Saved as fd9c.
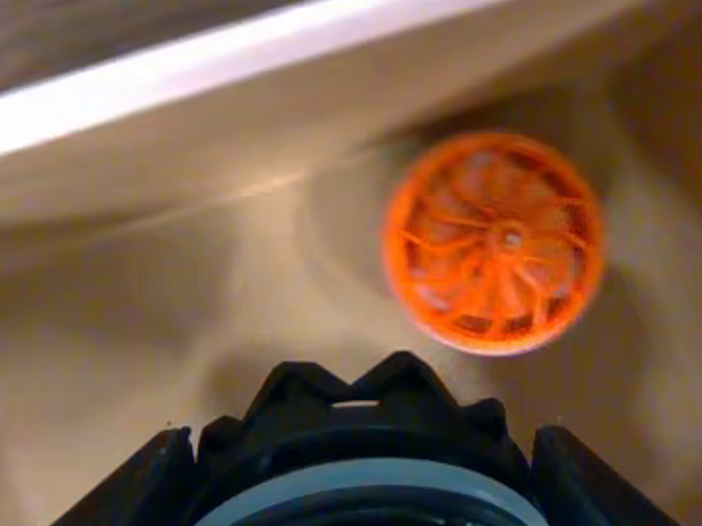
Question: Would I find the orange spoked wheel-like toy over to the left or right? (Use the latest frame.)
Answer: right

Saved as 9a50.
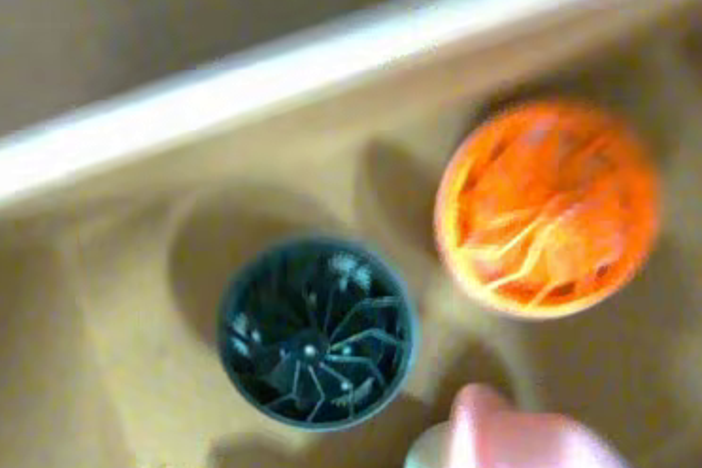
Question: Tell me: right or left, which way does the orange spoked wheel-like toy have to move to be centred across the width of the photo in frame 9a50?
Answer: left

